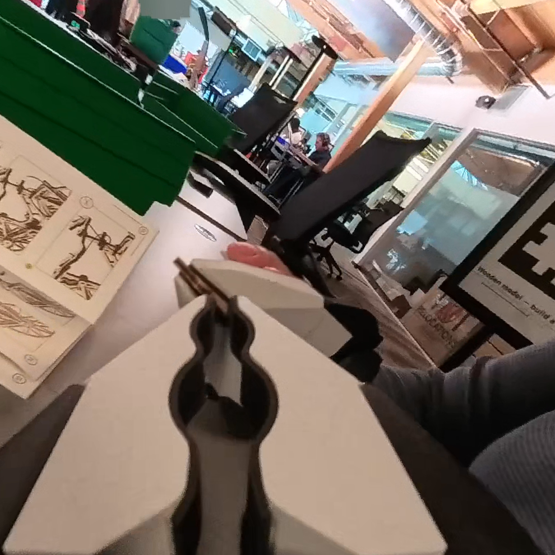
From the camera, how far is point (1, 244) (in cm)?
27.2

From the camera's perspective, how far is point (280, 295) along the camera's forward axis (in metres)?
0.177

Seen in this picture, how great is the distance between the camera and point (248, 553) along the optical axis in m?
0.205

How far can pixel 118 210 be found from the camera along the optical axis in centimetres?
31.8

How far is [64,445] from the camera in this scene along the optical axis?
0.242 feet

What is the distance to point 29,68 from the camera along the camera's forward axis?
37.9 centimetres

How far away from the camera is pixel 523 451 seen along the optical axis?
28.9 centimetres

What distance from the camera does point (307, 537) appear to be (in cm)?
6.3

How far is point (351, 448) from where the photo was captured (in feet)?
0.260
